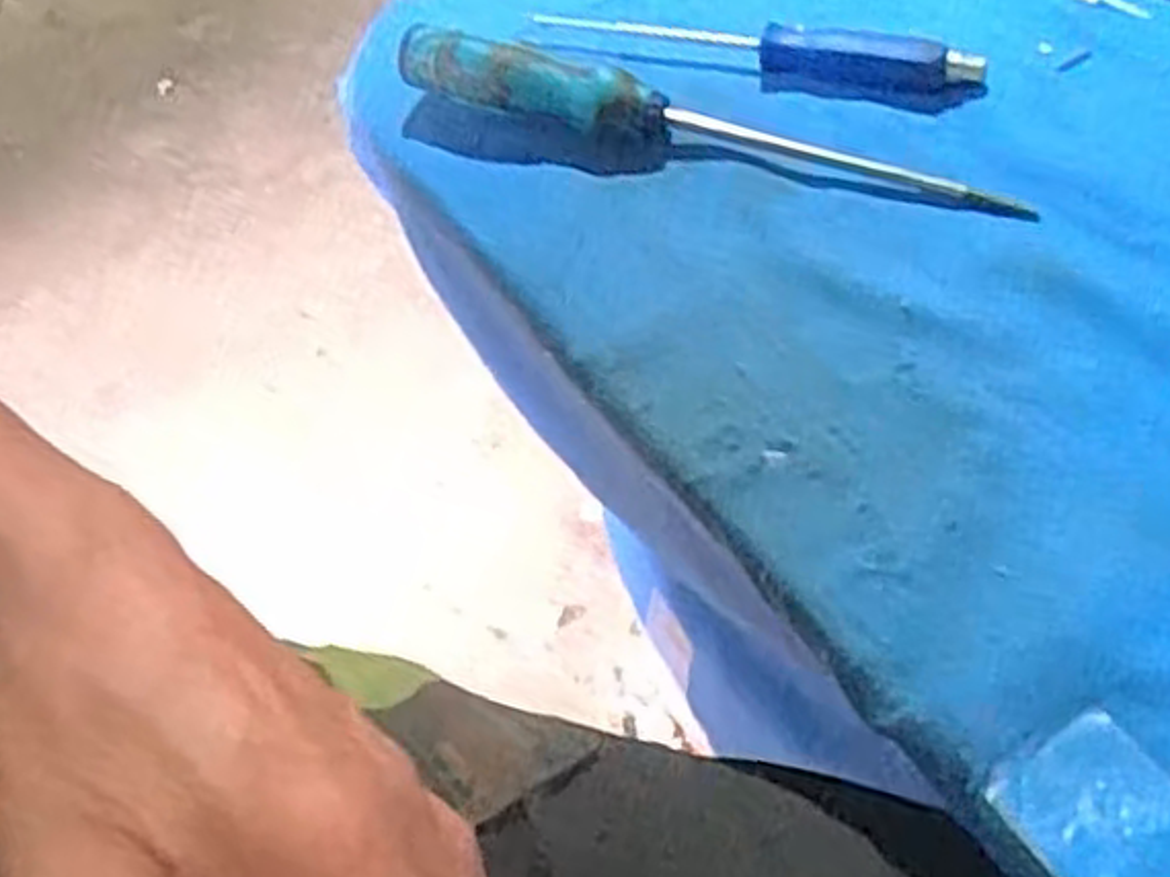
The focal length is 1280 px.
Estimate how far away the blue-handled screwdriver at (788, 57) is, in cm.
52.1
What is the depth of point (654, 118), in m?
0.470
